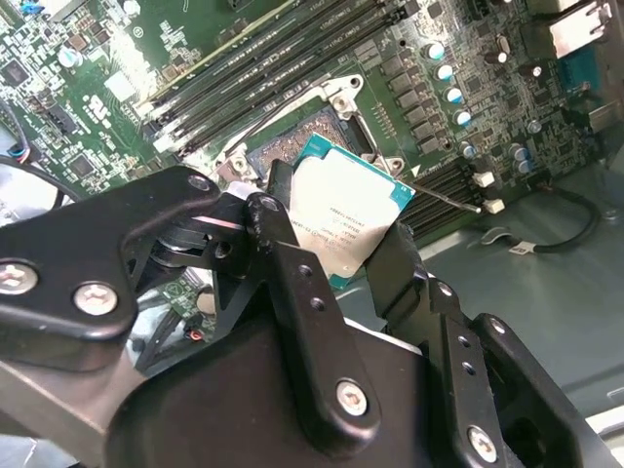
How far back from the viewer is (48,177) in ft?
0.768

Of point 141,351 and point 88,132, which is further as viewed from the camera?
point 141,351

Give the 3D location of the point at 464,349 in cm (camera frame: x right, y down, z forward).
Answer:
(3.7, 2.8, 9.2)

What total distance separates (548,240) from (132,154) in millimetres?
250

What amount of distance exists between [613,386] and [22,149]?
300 mm

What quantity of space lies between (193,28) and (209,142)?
6.2cm

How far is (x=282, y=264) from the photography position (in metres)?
0.085

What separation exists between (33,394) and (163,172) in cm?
6.0

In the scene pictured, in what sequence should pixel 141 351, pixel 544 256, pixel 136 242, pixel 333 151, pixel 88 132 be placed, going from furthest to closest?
pixel 141 351 → pixel 88 132 → pixel 544 256 → pixel 333 151 → pixel 136 242

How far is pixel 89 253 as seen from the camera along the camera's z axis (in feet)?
0.221

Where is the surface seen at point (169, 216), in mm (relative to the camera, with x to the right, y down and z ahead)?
(-32, -3, 89)

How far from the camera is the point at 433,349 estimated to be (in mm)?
92

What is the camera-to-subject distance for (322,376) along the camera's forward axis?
0.207ft

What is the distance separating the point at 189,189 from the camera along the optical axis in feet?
0.325

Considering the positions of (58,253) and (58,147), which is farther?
(58,147)

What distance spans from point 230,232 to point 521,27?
0.203 m

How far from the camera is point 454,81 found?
0.220 metres

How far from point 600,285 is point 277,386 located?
17.5cm

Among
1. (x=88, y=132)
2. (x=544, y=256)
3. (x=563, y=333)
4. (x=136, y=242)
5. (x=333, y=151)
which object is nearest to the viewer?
(x=136, y=242)

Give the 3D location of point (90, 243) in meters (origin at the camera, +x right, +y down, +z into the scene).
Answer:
(-0.040, 0.002, 0.069)

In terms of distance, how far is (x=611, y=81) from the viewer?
0.658ft

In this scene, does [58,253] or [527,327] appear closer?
[58,253]

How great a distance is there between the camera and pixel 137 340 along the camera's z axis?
1.061ft
